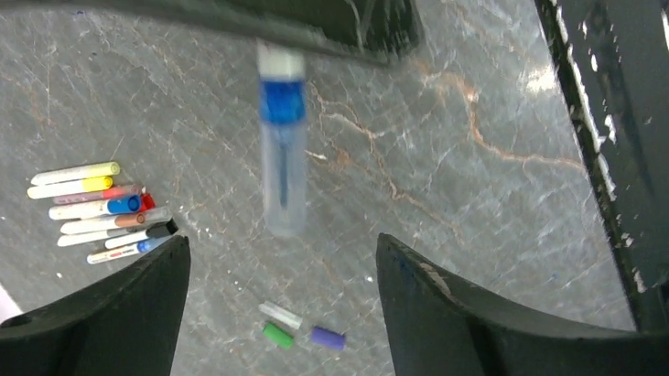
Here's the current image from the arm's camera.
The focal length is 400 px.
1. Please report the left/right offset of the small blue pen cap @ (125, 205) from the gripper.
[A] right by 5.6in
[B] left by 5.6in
B
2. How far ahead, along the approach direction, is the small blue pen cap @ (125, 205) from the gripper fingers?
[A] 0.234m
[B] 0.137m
B
